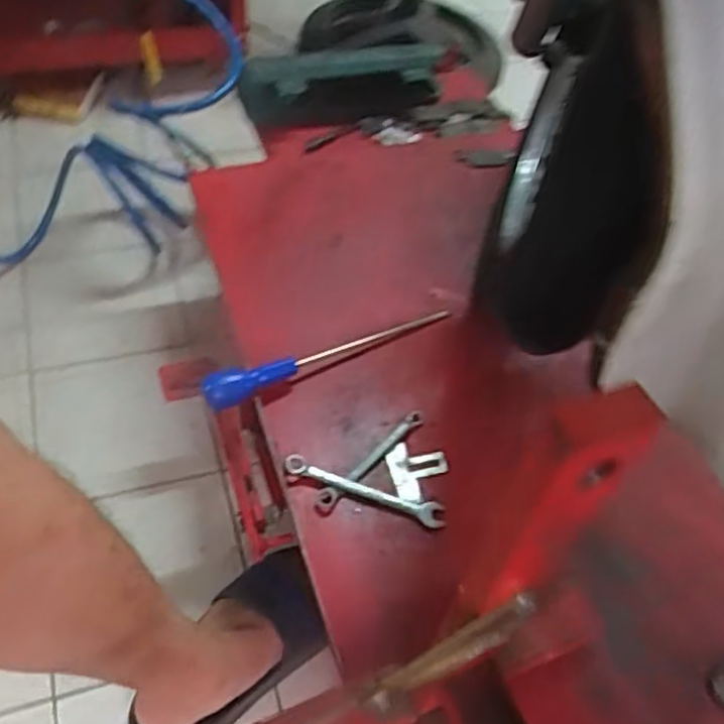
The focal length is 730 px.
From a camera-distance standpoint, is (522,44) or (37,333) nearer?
(522,44)

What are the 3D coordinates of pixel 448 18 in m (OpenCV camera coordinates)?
(0.156, -0.620, 1.322)

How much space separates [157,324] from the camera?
3.171 ft

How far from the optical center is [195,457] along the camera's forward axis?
0.848 m

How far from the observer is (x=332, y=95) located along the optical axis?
0.917m

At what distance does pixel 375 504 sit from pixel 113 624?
24.1 centimetres

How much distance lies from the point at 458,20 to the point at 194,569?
3.532 feet

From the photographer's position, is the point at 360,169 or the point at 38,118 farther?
the point at 38,118

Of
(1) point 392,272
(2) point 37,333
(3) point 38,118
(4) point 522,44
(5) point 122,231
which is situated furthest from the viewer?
(3) point 38,118

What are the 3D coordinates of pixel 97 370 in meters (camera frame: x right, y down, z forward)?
(-0.335, 0.011, 0.926)

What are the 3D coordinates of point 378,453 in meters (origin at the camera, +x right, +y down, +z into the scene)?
(0.015, 0.083, 0.670)

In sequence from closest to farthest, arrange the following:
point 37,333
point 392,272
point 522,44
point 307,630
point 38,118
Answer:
point 522,44, point 307,630, point 392,272, point 37,333, point 38,118

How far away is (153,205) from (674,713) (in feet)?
2.755

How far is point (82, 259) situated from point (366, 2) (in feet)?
2.381

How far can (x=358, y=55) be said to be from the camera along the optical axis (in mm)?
920

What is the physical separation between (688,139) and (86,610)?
0.421 m

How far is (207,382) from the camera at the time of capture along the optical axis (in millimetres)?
676

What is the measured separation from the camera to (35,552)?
0.401 metres

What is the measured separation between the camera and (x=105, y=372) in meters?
0.925

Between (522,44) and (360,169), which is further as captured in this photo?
(360,169)

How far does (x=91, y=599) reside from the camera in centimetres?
45.8

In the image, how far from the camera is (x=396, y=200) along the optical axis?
89.7 cm

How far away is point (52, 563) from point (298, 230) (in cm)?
53.1
